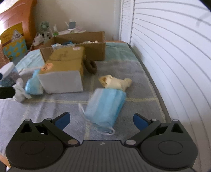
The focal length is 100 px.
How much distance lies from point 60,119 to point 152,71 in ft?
0.884

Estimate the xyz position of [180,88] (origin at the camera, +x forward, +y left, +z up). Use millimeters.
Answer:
(146, -152, 5)

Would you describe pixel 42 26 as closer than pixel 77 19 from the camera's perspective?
Yes

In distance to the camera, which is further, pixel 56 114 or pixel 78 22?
pixel 78 22

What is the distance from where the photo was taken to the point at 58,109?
185 mm

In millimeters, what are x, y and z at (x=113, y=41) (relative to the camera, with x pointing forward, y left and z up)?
(446, -56, 244)

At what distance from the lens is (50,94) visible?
8.32 inches

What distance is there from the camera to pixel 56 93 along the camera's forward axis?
0.214 meters

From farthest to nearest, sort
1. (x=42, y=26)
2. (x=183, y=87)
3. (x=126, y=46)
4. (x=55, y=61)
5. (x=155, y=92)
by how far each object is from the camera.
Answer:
(x=42, y=26) > (x=126, y=46) > (x=155, y=92) > (x=55, y=61) > (x=183, y=87)

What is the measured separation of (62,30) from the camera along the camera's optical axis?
32.35 inches

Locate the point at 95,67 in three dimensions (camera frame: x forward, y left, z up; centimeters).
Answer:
(25.5, 1.8, 6.1)

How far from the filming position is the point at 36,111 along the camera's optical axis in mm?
179

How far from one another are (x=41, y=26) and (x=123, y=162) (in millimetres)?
954

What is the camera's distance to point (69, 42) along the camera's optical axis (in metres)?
0.366

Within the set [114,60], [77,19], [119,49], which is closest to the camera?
[114,60]

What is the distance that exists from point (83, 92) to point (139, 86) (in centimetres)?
13.3

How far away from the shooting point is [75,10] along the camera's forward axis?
0.689 metres

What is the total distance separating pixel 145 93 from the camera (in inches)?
8.35

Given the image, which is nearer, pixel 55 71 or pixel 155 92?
pixel 55 71

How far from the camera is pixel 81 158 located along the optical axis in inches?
1.62

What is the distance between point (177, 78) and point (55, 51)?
0.317 m

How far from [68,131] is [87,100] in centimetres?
7.5

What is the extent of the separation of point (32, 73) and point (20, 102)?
0.450 ft
